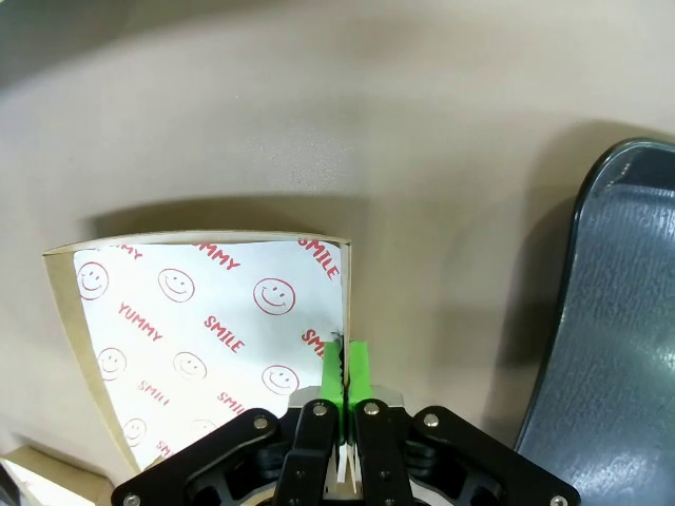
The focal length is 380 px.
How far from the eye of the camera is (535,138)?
4.96 inches

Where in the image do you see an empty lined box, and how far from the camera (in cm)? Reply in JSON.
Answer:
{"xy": [200, 337], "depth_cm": 16.0}

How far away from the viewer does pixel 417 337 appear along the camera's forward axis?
16.0cm

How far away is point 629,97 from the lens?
0.374 ft

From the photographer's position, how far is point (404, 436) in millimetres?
95

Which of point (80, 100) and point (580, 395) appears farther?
point (580, 395)

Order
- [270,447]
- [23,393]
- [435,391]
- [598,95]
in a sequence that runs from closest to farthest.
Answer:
[270,447] < [598,95] < [435,391] < [23,393]

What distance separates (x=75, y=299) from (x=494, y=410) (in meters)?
0.208

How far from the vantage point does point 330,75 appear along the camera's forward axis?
4.93 inches

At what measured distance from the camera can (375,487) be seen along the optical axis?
0.071 meters

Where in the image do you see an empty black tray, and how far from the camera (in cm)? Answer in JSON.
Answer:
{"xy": [622, 316], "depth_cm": 14.4}

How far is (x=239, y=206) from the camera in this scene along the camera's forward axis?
0.145 metres

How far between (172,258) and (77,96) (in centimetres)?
9.0

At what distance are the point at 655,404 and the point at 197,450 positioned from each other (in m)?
0.241

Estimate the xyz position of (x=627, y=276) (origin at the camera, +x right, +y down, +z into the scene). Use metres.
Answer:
(0.129, 0.007, 0.137)

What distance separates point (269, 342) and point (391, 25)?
13.5 cm

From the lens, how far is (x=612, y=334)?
147 mm

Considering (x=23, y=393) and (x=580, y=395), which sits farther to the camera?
(x=23, y=393)

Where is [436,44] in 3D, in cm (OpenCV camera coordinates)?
(3.4, -7.7, 11.8)
